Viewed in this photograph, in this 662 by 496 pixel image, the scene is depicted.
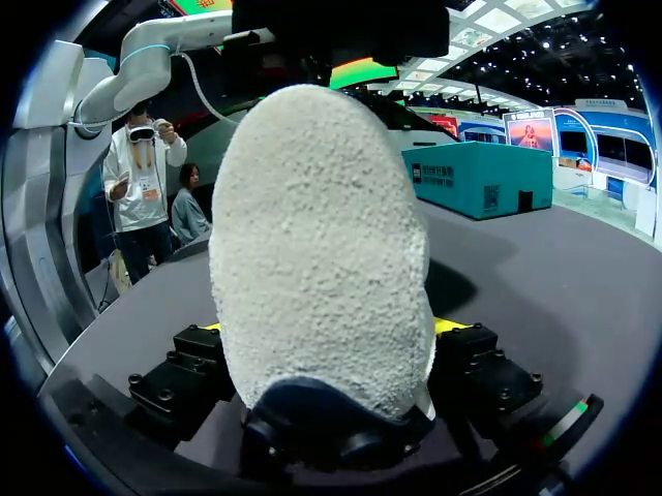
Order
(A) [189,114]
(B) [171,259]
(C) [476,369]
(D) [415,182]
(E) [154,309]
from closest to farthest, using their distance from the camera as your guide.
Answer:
(C) [476,369]
(E) [154,309]
(B) [171,259]
(D) [415,182]
(A) [189,114]

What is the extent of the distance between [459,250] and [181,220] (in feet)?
6.677

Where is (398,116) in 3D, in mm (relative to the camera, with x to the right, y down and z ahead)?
(791, -1534, 2382)

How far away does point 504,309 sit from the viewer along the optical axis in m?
0.127

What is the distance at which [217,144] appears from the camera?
7.370 ft

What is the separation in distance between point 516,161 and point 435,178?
0.652 ft

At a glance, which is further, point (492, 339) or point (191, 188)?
point (191, 188)

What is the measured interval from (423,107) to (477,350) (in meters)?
6.483

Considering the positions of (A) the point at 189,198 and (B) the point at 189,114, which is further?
(B) the point at 189,114

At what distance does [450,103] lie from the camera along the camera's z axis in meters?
4.861

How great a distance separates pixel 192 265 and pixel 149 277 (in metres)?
0.103

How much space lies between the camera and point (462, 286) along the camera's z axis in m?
0.171

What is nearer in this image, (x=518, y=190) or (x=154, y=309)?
(x=154, y=309)

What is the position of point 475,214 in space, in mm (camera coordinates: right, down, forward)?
(249, -42, 334)

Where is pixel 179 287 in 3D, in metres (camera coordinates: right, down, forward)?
(-0.214, 0.068, 0.239)

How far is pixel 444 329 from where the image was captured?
0.082 metres

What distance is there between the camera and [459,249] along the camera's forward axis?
0.241 meters

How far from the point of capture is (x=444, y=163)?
40.7cm

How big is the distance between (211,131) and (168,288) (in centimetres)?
274.7

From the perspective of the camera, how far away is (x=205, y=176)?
231.4cm

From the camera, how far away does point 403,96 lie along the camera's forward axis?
15.981 feet

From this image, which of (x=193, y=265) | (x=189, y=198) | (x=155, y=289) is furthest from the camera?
(x=189, y=198)

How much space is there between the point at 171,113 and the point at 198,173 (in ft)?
6.301
